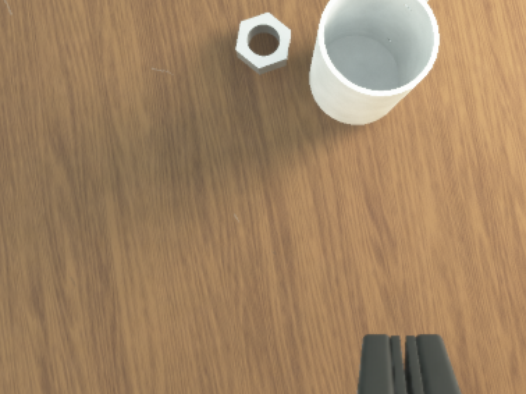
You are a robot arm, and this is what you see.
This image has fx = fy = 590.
Looking at this frame, should the TCP go left to align with the nut near (256, 28)?
=> yes
Looking at this frame, should the TCP go left to align with the point at (277, 305)?
=> yes
Looking at this frame, should the TCP go left to align with the point at (509, 369)?
=> no
Looking at this frame, should the TCP go left to align with the point at (312, 366)?
=> yes
How much more must the gripper move forward for its fingers to be level with the mug near (373, 48)?
=> about 14.8 inches
